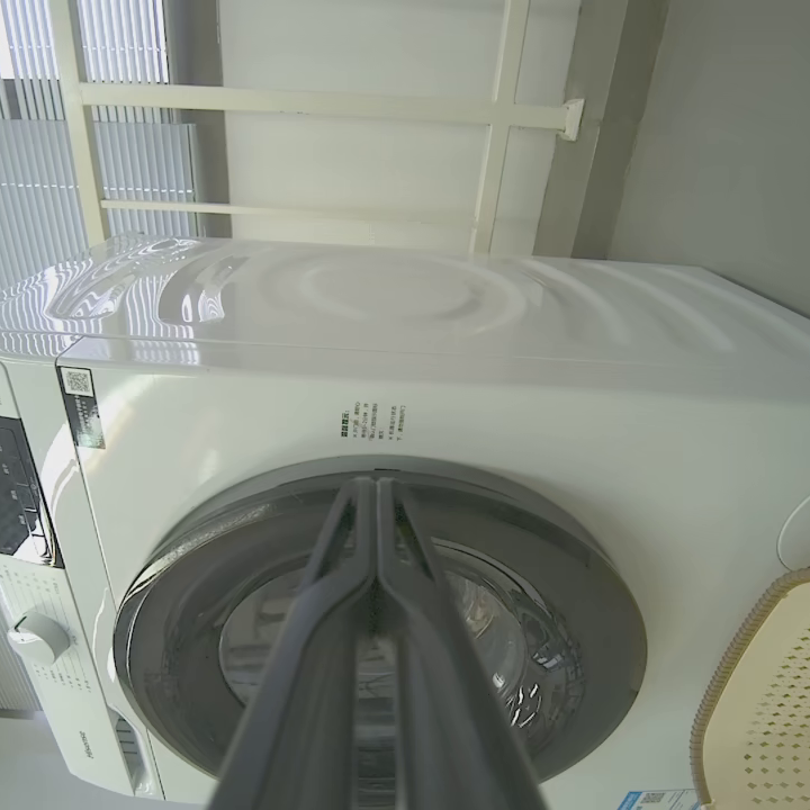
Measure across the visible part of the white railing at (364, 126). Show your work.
Real size ≈ 91.2 cm
Edges: (68, 126), (577, 126)
Size in pixels = 577 - 68 = 509 px
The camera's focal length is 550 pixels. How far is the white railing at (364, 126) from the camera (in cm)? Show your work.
Depth = focal length · real size / size in pixels = 550 · 91.2 / 509 = 98.5 cm
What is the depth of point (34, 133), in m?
1.17
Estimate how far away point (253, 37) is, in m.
1.04
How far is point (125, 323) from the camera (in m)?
0.44
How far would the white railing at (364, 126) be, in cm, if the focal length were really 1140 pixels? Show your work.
Depth = focal length · real size / size in pixels = 1140 · 91.2 / 509 = 204.3 cm
